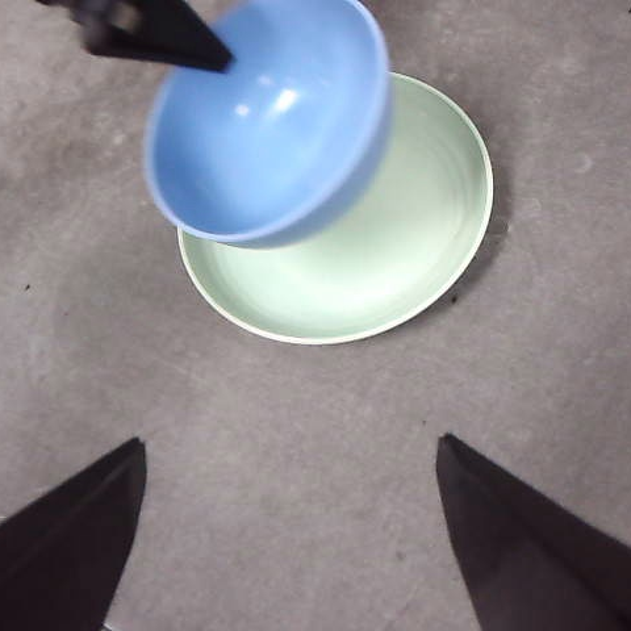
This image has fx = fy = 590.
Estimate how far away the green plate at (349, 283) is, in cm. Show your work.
True span ≈ 18.7 cm
Edge pixels: (231, 321), (480, 139)
Span in pixels = √((480 − 231)² + (321 − 139)²) = 308 px
Distance from the camera = focal length × true span / span in pixels = 590 × 18.7 / 308 = 35.8 cm
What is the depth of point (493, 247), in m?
0.362
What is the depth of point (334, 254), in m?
0.382
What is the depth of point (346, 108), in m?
0.323
